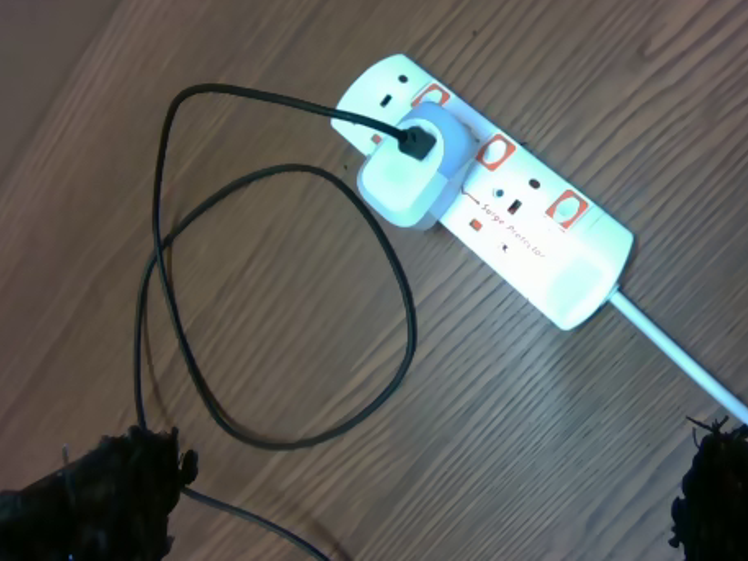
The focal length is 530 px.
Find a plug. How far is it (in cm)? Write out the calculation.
Location: (414, 169)
Edges: (379, 214), (461, 122)
Size in the image = √((461 − 379)² + (214 − 122)²) = 123 px
Physical size ≈ 6.8 cm
Distance = focal length × physical size / size in the image = 530 × 6.8 / 123 = 29.3 cm
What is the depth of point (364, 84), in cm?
34.0
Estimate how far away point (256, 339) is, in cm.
38.8
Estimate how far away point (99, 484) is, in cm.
7.3
